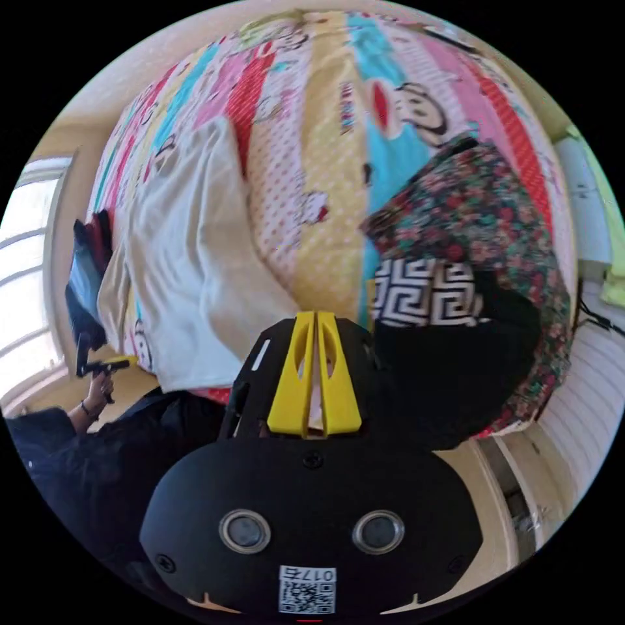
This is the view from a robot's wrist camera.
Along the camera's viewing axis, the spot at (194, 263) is 301 mm out.
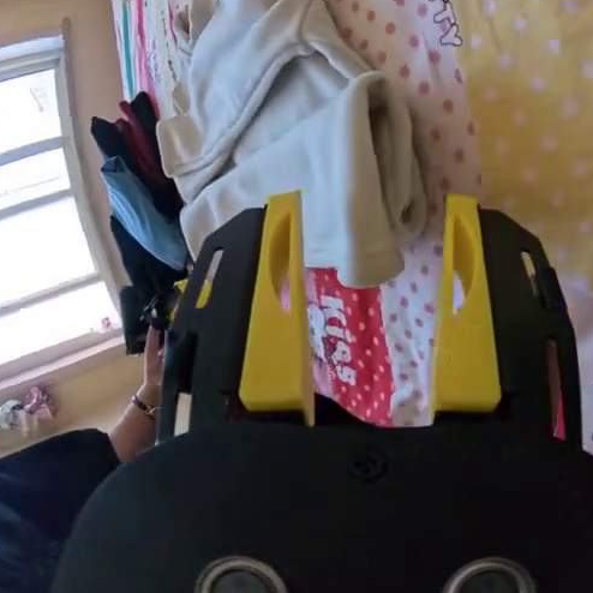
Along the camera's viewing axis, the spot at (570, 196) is 108 mm out.
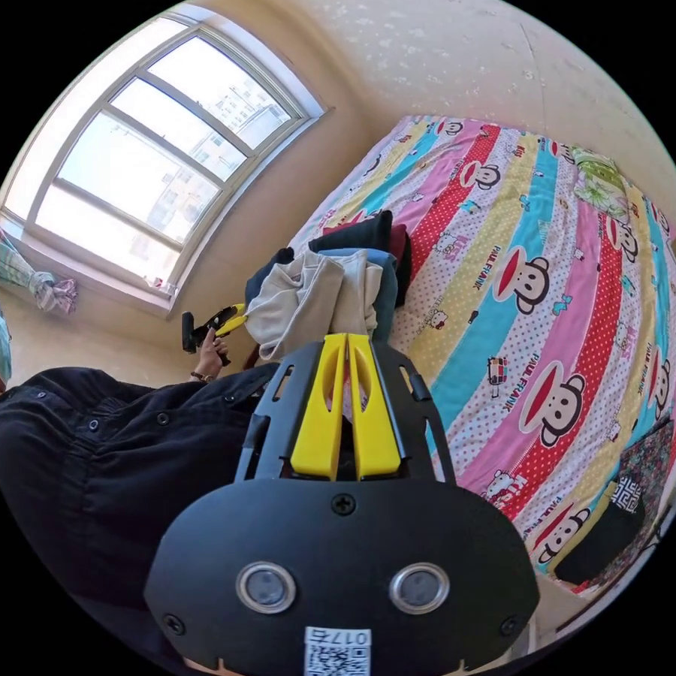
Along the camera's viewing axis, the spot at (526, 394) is 348 mm out.
